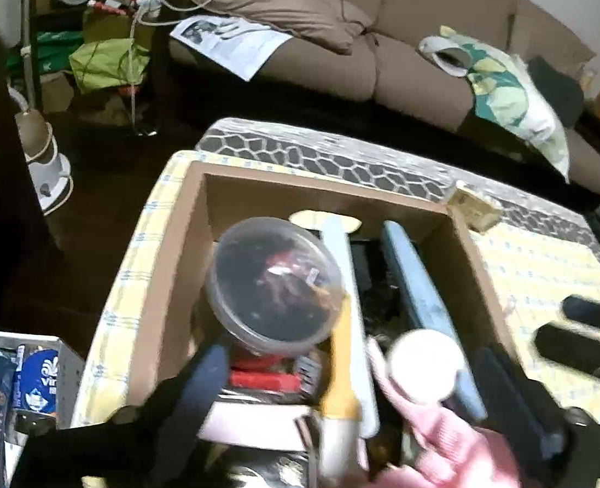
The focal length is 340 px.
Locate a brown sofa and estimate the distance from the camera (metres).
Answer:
(381,37), 1.106 metres

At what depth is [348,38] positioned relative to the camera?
32.19 inches

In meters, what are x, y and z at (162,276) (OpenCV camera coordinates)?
(-0.078, 0.017, 0.178)

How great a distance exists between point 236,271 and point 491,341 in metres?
0.177

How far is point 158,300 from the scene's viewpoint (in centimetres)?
16.8

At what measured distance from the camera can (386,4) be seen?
3.620 feet

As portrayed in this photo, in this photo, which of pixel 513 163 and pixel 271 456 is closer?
pixel 271 456

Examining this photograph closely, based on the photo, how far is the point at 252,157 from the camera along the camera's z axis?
41.2cm

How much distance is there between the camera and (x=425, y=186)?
1.521 ft

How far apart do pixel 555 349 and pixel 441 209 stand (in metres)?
0.178

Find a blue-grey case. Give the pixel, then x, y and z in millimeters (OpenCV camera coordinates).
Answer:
(419, 294), at (86, 37, 231)

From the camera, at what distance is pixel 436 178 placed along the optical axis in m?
0.487

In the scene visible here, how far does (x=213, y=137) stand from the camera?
0.424 meters

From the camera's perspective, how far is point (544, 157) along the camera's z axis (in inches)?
35.33

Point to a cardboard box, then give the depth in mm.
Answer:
(479, 261), 242 mm

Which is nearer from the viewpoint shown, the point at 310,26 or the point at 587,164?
the point at 310,26

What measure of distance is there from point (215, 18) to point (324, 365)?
947 millimetres

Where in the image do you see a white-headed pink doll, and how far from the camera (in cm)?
[425, 365], 18.4 cm

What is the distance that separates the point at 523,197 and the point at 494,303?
1.482 feet

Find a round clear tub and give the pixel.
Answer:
(274, 294)

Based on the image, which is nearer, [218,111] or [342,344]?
[342,344]

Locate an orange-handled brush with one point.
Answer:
(340, 387)

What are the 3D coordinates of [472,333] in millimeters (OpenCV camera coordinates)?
(127, 67, 222)
